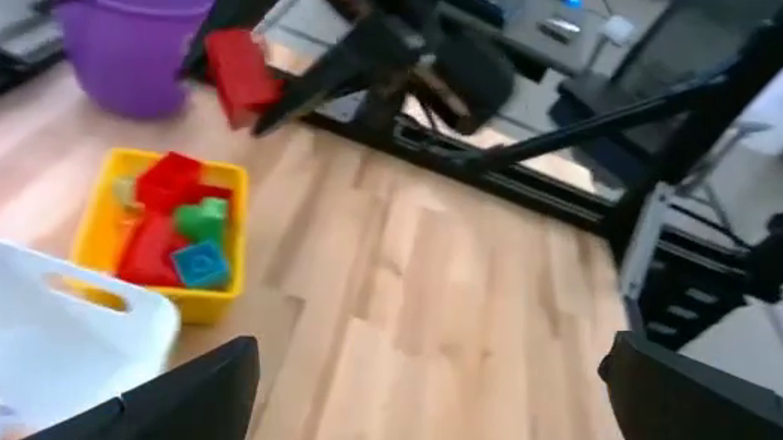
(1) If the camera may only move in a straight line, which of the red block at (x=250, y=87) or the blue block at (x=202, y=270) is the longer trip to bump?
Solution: the blue block
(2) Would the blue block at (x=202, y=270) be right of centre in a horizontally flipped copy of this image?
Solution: yes
